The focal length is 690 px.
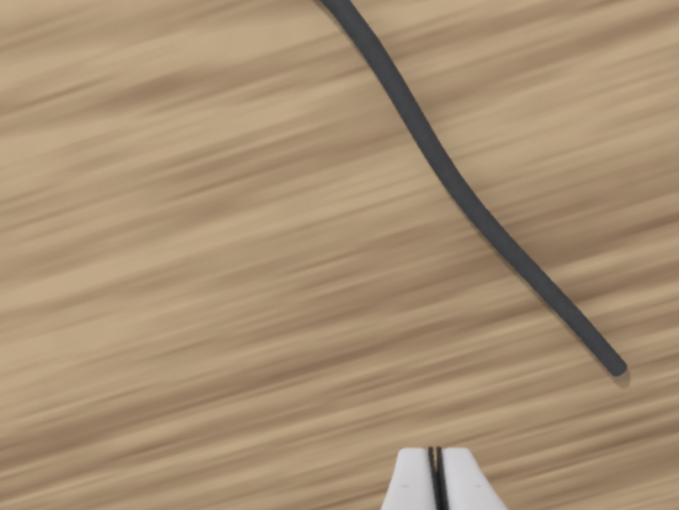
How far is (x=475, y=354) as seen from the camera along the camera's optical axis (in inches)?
7.60

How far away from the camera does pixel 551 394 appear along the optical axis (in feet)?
0.645

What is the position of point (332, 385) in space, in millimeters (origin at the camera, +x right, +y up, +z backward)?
(-2, -37, -197)

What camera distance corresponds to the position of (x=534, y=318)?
0.189m

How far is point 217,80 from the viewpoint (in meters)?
0.172

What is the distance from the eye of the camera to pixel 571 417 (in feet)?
0.652

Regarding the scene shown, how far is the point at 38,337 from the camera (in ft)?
0.639

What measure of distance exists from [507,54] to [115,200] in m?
0.105

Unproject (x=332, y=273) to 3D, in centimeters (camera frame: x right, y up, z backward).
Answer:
(-0.2, -0.5, -18.7)

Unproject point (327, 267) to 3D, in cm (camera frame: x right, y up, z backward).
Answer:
(-0.3, -0.3, -18.6)

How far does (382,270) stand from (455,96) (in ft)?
0.161

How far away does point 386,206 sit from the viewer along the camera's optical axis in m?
0.180

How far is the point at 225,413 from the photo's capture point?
0.201 meters

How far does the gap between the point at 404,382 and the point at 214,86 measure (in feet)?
0.311

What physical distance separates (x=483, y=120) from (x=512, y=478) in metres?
0.109

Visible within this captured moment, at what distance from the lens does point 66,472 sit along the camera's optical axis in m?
0.209
